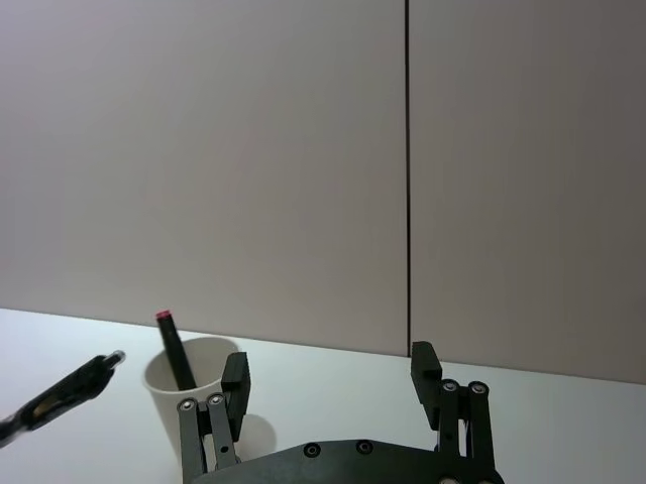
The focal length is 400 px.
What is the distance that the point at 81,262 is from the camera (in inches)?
24.45

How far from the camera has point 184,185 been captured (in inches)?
20.36

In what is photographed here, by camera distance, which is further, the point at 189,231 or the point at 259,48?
the point at 189,231

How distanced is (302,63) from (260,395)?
1.249ft

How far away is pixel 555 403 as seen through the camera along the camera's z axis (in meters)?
0.428

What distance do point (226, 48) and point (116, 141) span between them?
0.668 ft

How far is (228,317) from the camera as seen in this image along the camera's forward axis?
57.6cm

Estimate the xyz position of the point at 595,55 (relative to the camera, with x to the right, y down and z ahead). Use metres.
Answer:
(0.238, -0.162, 0.342)

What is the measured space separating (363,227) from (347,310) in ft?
0.380

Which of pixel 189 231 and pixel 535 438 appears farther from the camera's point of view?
pixel 189 231

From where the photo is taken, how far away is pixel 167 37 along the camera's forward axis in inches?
17.83

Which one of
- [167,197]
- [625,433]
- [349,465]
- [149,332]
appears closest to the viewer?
[349,465]

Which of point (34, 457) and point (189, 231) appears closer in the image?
point (34, 457)

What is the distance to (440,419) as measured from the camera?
0.137m

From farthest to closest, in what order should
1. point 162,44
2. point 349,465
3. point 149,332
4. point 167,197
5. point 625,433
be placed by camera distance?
point 149,332 → point 167,197 → point 162,44 → point 625,433 → point 349,465

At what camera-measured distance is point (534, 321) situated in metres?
0.447

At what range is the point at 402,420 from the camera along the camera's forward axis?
0.422 m

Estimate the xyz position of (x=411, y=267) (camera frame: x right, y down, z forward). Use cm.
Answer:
(10.5, 3.0, 46.8)

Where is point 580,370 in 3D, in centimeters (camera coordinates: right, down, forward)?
(29.9, 14.8, 45.4)

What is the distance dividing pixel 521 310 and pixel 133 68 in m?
0.538

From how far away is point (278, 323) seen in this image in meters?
0.554

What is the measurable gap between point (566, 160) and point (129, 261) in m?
0.574

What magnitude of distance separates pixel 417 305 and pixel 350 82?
267 mm
